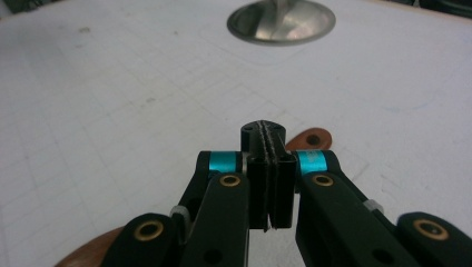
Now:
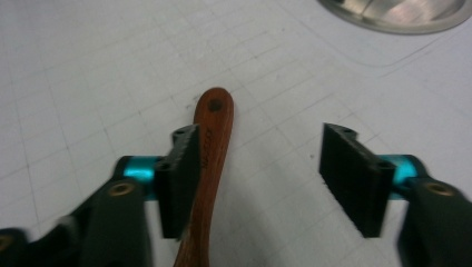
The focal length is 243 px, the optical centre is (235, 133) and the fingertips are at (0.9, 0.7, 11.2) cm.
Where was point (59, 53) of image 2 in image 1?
[49, 90]
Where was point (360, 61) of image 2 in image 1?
[261, 63]
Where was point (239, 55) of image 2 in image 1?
[179, 72]
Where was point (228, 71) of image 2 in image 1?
[171, 82]
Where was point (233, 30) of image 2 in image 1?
[174, 59]
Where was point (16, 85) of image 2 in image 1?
[16, 113]
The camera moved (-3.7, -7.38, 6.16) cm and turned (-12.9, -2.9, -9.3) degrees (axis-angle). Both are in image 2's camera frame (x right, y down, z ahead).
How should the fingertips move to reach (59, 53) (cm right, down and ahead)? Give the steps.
Same point in image 1: (49, 90)
Lens distortion: small
With the camera's turn undone = (49, 90) rotated by (12.9, 2.9, 9.3) degrees = (68, 2)
Parallax in y = 2 - 53 = -51 px
Pixels from centre = 2 - 133 = -131 px
Depth = (focal length * move down - pixels from centre * move ahead) / parallax = (243 * (-7.38) - (-131) * 6.16) / (-51) = (-1793.34 - (-806.96)) / (-51) = -986.38 / (-51) = 19.3 cm
Right of the camera ≈ -14.2 cm
Down from the camera ≈ -6.4 cm
From the fingertips = (right, down, depth) - fingertips = (-14.2, -6.4, 19.3) - (0.9, 0.7, 11.2) = (-15.1, -7.1, 8.1) cm
Would closing now pinch that exact spot? no
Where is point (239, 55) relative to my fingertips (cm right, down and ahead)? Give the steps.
Same point in image 1: (179, 72)
Lens distortion: small
With the camera's turn undone = (179, 72) rotated by (12.9, 2.9, 9.3) degrees = (203, 2)
Parallax in y = 2 - 55 = -53 px
Pixels from centre = 2 - 133 = -131 px
Depth = (focal length * move down - pixels from centre * move ahead) / parallax = (243 * (-7.38) - (-131) * 6.16) / (-53) = (-1793.34 - (-806.96)) / (-53) = -986.38 / (-53) = 18.6 cm
Right of the camera = (x - centre x) * depth / focal length = (239 - 235) * 18.6 / 243 = 0.3 cm
Down from the camera = (y - centre y) * depth / focal length = (55 - 133) * 18.6 / 243 = -6.0 cm
From the fingertips = (right, down, depth) - fingertips = (0.3, -6.0, 18.6) - (0.9, 0.7, 11.2) = (-0.6, -6.7, 7.4) cm
Would closing now pinch that exact spot? no
